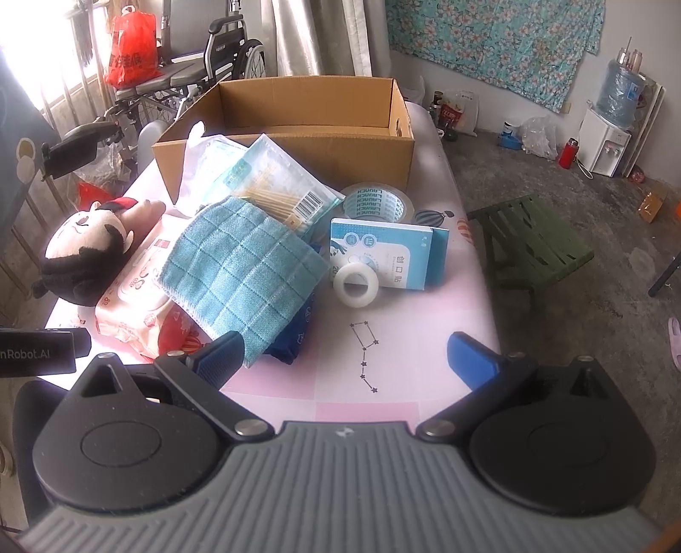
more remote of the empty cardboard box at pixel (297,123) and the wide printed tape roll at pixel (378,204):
The empty cardboard box.
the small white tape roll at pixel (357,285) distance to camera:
36.0 cm.
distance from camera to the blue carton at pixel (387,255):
35.2 cm.
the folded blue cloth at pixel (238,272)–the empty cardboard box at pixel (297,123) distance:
46.9 cm.
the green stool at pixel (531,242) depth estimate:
70.8 cm.
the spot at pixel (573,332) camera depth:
86.8 cm.
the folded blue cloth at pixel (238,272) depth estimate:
29.3 cm.
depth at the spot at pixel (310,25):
80.7 cm.
